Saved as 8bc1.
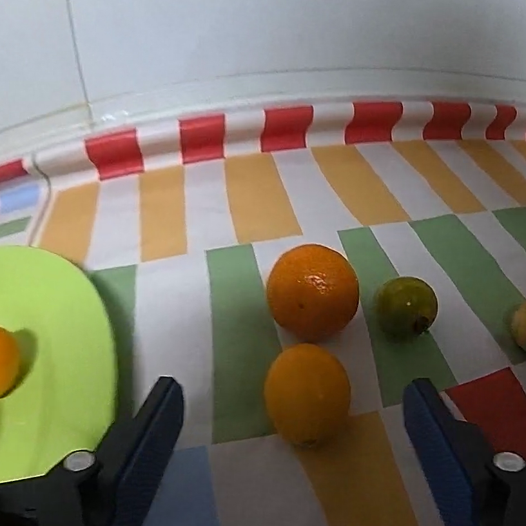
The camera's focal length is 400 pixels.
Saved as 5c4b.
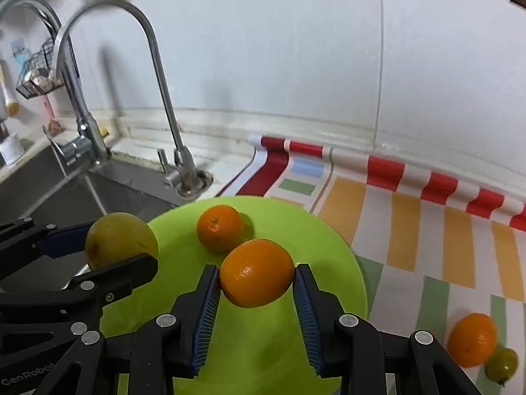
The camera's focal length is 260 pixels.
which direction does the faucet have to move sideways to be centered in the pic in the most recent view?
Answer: right
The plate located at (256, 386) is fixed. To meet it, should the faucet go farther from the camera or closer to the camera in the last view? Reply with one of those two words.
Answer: closer
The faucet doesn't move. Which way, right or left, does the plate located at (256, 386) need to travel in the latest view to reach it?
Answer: left
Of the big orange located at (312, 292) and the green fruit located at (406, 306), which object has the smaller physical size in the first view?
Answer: green fruit
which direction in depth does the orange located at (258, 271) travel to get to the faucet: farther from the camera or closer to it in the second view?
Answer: farther
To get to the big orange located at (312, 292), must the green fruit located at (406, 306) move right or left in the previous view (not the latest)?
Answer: left
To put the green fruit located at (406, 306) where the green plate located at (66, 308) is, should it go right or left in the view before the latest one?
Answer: left
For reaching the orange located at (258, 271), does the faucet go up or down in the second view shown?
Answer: down
